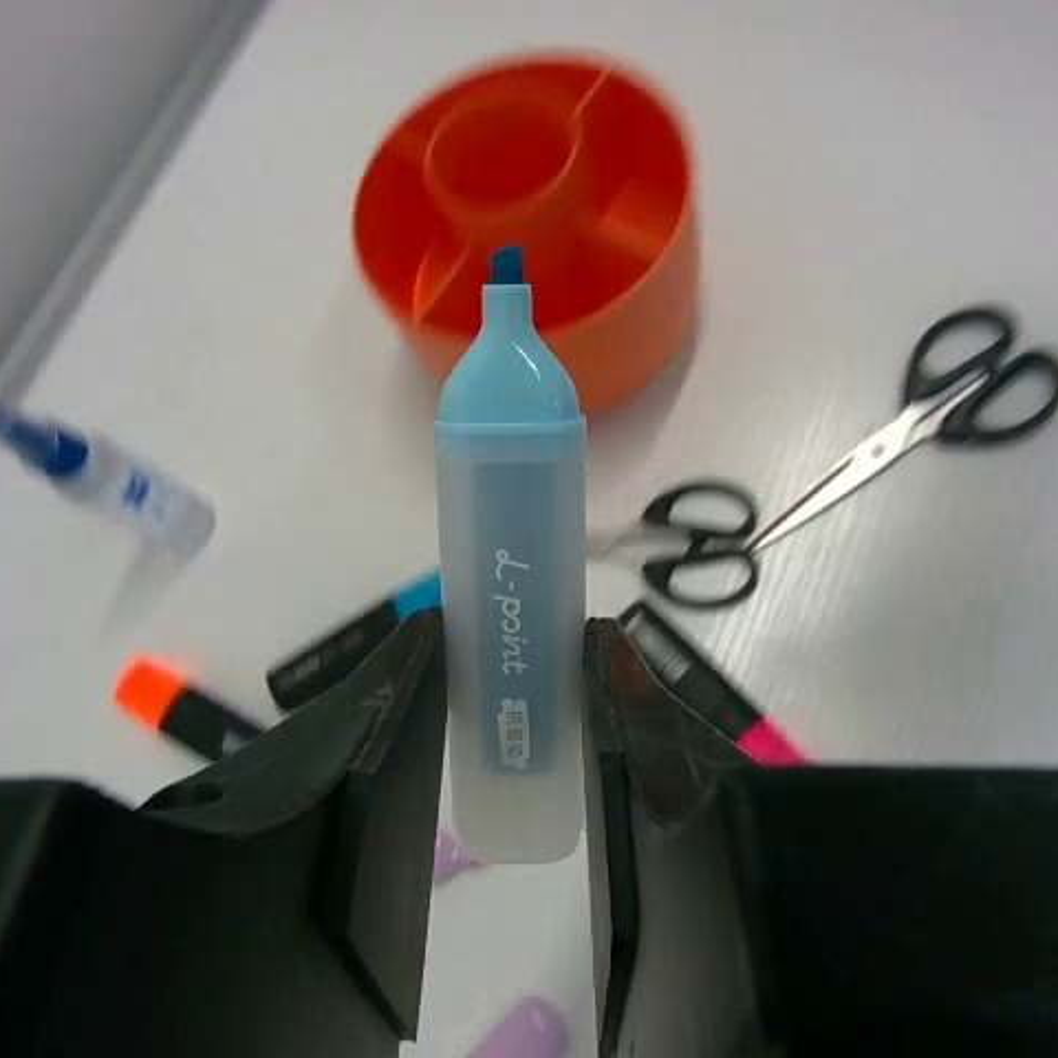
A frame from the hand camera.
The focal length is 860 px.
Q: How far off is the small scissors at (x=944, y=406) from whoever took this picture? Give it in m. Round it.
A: 0.38
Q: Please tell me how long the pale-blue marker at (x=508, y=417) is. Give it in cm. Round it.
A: 10
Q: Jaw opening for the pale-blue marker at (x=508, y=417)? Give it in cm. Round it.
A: 2
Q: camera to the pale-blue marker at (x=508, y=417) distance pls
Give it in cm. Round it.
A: 12
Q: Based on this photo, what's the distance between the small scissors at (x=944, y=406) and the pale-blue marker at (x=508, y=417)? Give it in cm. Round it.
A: 32
